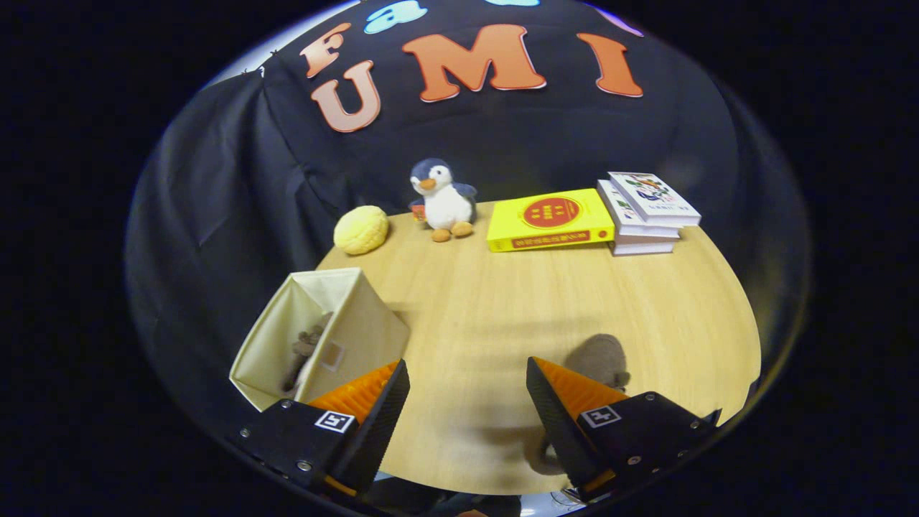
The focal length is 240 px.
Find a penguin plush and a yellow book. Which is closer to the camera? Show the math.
Penguin plush: at (448, 199), depth ~ 53.1 cm
Yellow book: at (563, 217), depth ~ 44.2 cm
Comparison: 44.2 < 53.1
Closer to the camera: yellow book
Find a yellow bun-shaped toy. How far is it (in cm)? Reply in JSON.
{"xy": [362, 228], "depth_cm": 57.9}
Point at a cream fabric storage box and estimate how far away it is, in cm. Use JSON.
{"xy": [365, 336], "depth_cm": 27.8}
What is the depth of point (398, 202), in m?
0.877
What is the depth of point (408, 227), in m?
0.677
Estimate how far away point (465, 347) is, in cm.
34.9
